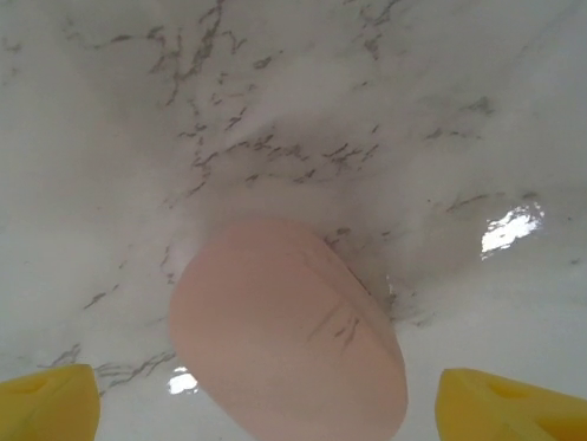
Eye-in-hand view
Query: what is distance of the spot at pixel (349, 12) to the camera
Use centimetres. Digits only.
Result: 9.4
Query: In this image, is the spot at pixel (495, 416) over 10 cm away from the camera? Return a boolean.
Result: false
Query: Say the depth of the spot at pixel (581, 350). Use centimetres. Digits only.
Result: 12.0
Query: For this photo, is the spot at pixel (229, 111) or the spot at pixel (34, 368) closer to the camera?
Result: spot at pixel (229, 111)
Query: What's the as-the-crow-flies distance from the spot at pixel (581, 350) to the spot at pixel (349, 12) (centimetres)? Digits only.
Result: 10.0
